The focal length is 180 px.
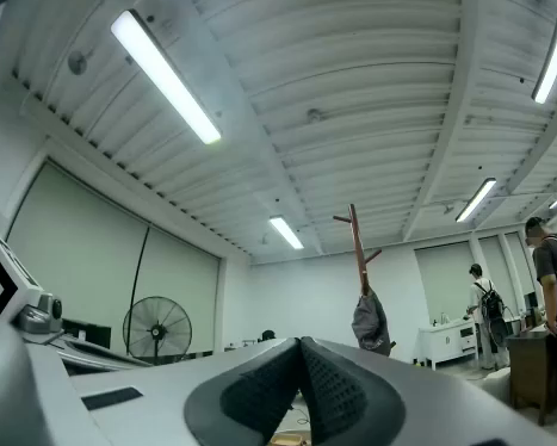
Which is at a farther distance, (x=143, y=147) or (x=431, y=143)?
(x=143, y=147)

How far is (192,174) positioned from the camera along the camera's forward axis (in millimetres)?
3040

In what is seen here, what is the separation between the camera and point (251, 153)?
267.0 centimetres

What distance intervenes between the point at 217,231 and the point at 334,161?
341.6 cm

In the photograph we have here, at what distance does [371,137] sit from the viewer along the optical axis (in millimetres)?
2319

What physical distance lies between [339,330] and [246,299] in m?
3.056

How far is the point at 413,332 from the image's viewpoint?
355.0 cm

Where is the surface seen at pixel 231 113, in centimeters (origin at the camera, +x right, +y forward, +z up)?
(-60.1, 215.8, 139.1)

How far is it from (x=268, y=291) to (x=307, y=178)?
404.1cm

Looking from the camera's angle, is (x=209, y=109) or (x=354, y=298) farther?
(x=354, y=298)

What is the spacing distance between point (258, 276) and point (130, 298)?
394.2cm

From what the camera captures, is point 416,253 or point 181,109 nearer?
point 181,109

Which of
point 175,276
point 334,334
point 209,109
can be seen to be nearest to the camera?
point 209,109

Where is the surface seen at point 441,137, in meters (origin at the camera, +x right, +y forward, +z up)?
(2.314, 1.952, 1.344)

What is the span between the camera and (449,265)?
403.7 centimetres

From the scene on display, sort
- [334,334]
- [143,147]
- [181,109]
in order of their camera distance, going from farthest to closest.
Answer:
[334,334] → [143,147] → [181,109]

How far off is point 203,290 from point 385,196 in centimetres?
497.6

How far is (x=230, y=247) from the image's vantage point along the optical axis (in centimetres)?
536.0

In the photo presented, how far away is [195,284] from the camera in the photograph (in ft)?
14.085

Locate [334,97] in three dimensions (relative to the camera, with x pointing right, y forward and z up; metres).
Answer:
(0.632, 1.929, 1.534)

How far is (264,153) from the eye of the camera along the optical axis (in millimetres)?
2426

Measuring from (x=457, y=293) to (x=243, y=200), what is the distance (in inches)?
251.64

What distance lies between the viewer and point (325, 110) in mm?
2087
